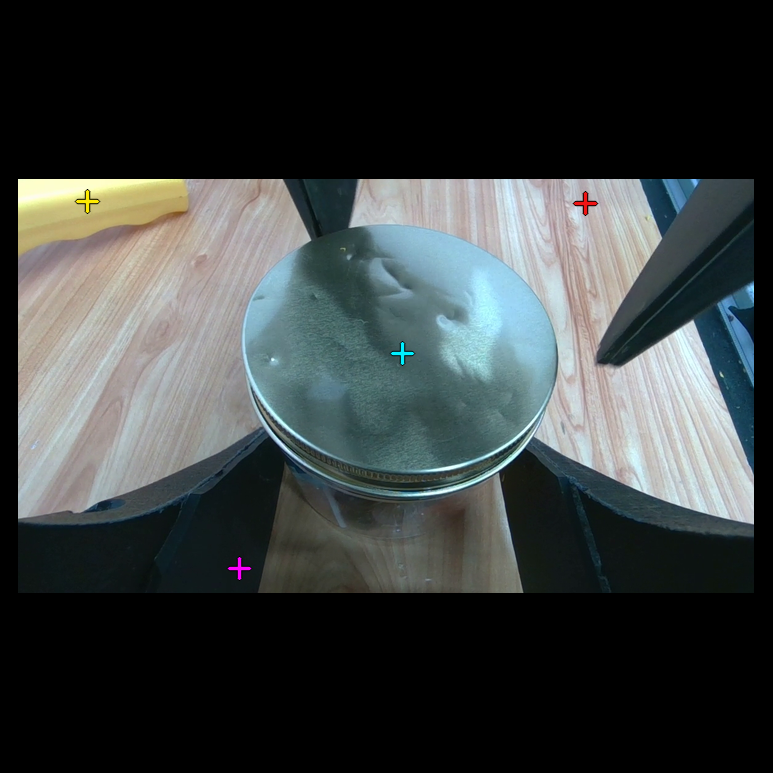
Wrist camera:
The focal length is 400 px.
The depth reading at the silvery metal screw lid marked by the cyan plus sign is ninety-seven millimetres.
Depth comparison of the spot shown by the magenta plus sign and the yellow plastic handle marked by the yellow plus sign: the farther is the yellow plastic handle marked by the yellow plus sign.
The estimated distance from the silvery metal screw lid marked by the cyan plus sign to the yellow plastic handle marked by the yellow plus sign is one hundred eighty-one millimetres.
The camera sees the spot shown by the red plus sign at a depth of two hundred fifty-four millimetres.
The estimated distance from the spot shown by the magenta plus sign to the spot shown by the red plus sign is two hundred eighty millimetres.
